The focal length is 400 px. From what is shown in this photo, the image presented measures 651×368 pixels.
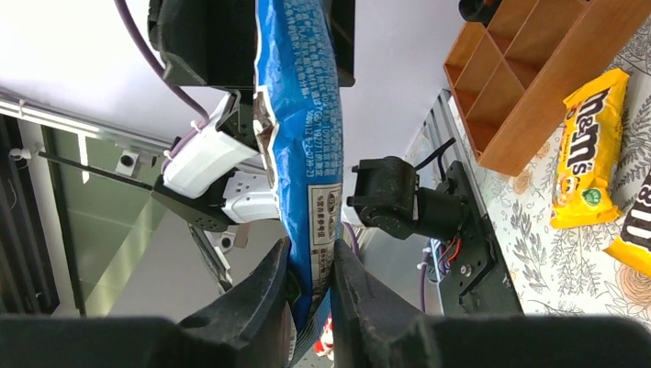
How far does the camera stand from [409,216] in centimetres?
47.8

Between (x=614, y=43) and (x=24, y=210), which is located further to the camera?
(x=24, y=210)

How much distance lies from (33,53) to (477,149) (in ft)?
2.69

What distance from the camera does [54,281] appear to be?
3809 mm

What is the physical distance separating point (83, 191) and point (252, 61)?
3491 millimetres

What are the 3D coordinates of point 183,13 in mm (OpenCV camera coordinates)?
(-60, -71, 166)

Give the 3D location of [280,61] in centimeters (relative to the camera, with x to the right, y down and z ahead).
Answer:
(-1.2, -3.3, 10.9)

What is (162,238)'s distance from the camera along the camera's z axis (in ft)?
8.48

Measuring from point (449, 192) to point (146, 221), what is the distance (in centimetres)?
324.4

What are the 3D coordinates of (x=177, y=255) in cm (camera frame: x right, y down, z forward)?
(-95.4, 46.2, 251.5)

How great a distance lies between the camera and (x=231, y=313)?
3.01 inches

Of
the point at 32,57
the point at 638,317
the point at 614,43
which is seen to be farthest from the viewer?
the point at 32,57

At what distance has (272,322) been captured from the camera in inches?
2.81

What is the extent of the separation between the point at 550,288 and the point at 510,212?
109 millimetres

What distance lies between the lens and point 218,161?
45.6 cm

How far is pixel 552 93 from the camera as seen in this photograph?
1.241 feet

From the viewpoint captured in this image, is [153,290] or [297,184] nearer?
[297,184]

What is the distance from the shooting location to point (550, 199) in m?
0.38

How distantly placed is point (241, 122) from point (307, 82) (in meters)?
0.28

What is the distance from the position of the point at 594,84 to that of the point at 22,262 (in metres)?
4.04

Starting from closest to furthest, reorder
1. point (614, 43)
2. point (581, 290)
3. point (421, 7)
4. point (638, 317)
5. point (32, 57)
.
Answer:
point (638, 317) < point (581, 290) < point (614, 43) < point (421, 7) < point (32, 57)

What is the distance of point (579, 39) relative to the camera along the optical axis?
345 mm

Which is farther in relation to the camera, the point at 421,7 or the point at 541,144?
the point at 421,7
